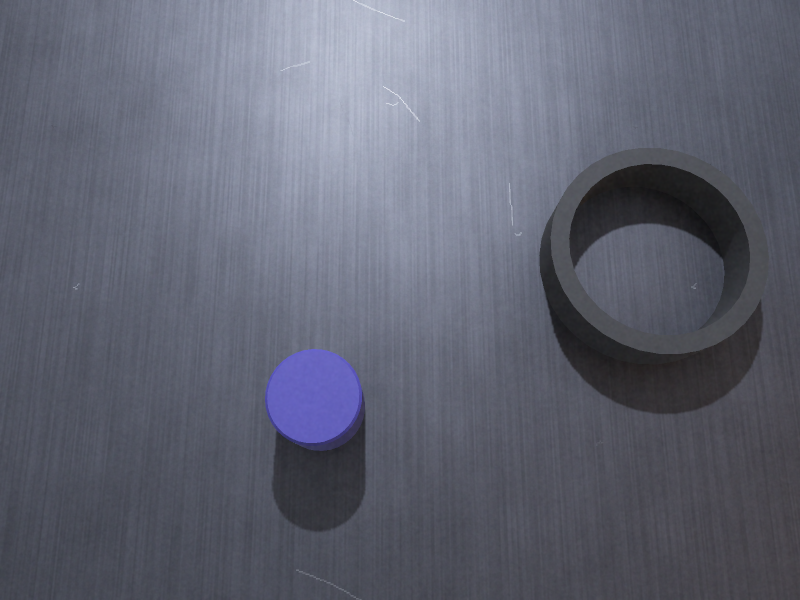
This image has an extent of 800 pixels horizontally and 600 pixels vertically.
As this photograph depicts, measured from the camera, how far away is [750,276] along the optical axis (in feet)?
0.977

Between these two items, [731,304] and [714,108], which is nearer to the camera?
[731,304]

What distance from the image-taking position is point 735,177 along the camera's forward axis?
33.6 cm

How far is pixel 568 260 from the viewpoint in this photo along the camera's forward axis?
0.299m

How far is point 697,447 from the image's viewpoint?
30.3 cm

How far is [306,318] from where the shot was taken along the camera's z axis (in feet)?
1.035

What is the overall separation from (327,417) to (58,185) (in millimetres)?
173

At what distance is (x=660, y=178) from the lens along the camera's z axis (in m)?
0.322

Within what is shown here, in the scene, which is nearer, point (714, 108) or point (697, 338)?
point (697, 338)

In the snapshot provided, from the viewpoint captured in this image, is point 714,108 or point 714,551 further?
point 714,108

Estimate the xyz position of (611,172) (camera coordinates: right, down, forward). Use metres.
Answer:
(0.091, -0.055, 0.309)

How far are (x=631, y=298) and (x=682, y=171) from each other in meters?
0.059

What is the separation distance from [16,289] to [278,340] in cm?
11.9

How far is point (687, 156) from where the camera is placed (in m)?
0.312

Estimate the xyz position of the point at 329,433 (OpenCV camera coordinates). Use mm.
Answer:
(-26, 50, 269)

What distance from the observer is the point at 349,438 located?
297mm
